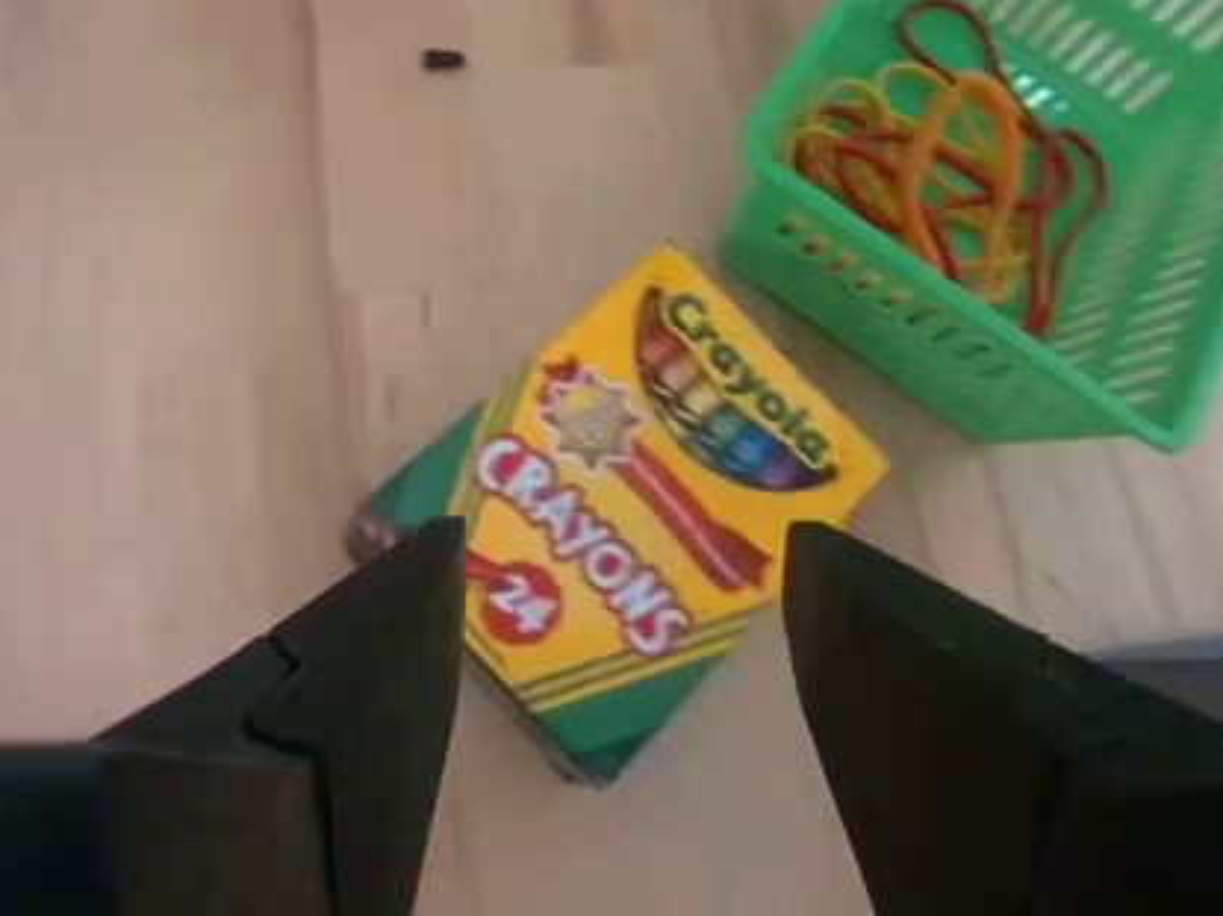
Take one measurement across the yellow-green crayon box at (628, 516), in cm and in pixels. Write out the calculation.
Physical size ≈ 7.0 cm
Opposite edges: (501, 386), (740, 630)
Size in pixels = √((740 − 501)² + (630 − 386)²) = 342 px
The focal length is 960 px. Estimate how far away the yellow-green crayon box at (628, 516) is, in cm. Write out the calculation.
Depth = focal length × physical size ÷ size in pixels = 960 × 7.0 ÷ 342 = 19.6 cm
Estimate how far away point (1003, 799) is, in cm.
6.5
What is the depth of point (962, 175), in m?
0.27
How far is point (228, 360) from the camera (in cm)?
21.9
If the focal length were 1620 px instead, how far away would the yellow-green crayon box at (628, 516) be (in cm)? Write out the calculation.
Depth = focal length × physical size ÷ size in pixels = 1620 × 7.0 ÷ 342 = 33.2 cm
